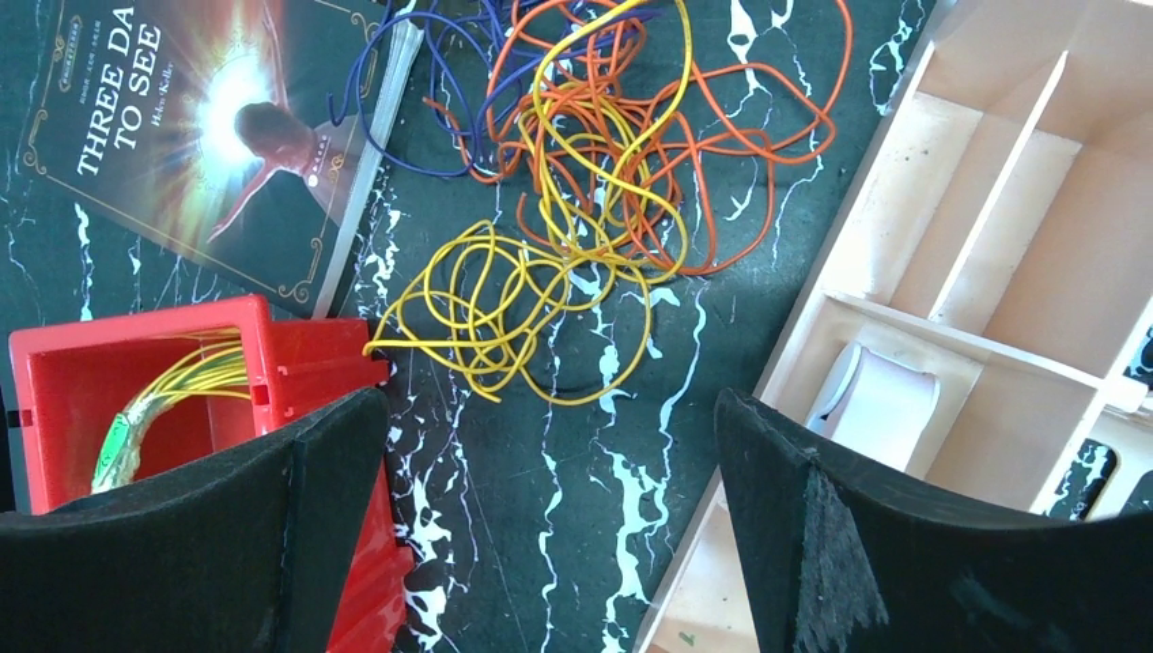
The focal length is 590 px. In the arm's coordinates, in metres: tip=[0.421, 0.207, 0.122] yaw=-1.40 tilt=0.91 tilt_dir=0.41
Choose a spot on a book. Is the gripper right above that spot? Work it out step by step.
Book: pixel (181, 135)
Going straight down, the gripper lands at: (619, 375)
Offset right in the picture ≈ -0.221 m
Offset up in the picture ≈ 0.117 m
Picture right, in the arm's axes = (cos(yaw), sin(yaw)) = (cos(-1.40), sin(-1.40)) = (0.170, -0.985)
Picture up, in the arm's axes = (-sin(yaw), cos(yaw)) = (0.985, 0.170)
Move = offset right · picture right + offset up · picture up = -0.221 · (0.170, -0.985) + 0.117 · (0.985, 0.170) = (0.078, 0.238) m
New position = tip + move = (0.421, 0.207) + (0.078, 0.238) = (0.499, 0.445) m
Distance to move = √(0.078² + 0.238²) = 0.250 m
Lined up (within 0.02 m)? 0.250 ≥ 0.02, so no
